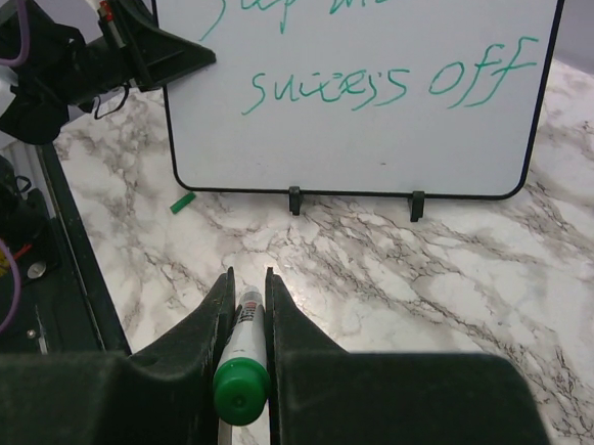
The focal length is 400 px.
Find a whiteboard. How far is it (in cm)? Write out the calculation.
Pixel: (395, 89)
Edge pixels: (167, 90), (542, 90)
Apparent size = 542 - 167 = 375 px
True size ≈ 41.4 cm
Distance from the camera = focal length * true size / apparent size = 400 * 41.4 / 375 = 44.2 cm
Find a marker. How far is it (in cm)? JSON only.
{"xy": [240, 382], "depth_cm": 7.6}
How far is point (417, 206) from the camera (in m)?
0.46
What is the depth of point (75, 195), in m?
0.67
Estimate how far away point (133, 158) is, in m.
0.69
